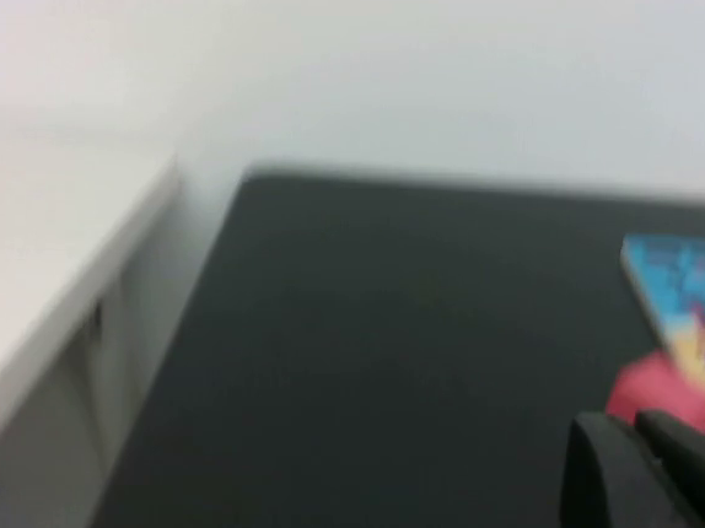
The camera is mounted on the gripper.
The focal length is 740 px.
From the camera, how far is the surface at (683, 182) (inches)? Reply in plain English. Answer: That's 24.3in.
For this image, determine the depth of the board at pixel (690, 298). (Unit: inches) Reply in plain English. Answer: That's 19.0in.
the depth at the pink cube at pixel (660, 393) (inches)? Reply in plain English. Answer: About 14.8in from the camera.
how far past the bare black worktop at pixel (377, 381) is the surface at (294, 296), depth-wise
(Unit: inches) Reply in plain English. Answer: Depth difference is 2.7in.
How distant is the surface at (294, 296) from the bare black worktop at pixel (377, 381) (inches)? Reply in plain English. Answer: 3.7in
